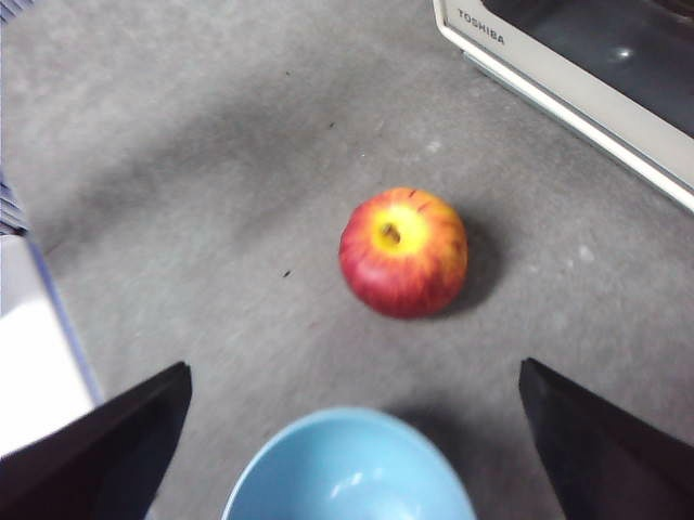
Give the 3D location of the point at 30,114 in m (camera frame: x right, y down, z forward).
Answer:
(-0.324, -0.144, 0.489)

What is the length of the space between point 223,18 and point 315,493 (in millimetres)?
419

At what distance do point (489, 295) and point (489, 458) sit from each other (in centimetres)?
9.2

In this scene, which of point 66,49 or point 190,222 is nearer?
point 190,222

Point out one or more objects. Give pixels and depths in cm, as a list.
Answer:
- bowl [349,465]: 26.3 cm
- apple [405,251]: 25.5 cm

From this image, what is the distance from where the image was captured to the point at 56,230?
0.415 metres

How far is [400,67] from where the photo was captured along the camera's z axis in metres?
0.382

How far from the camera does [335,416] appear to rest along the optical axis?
238 millimetres

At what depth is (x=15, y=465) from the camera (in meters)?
0.076

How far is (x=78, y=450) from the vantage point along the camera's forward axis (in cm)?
8.1

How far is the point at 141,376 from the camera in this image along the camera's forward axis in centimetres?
33.8

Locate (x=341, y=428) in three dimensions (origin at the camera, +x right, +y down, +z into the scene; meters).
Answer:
(-0.007, 0.085, 0.245)

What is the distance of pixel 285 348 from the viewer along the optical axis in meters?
0.317

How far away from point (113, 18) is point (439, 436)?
0.523 m

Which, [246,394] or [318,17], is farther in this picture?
[318,17]

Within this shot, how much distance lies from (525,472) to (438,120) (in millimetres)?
234

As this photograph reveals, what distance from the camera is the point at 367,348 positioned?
303 mm
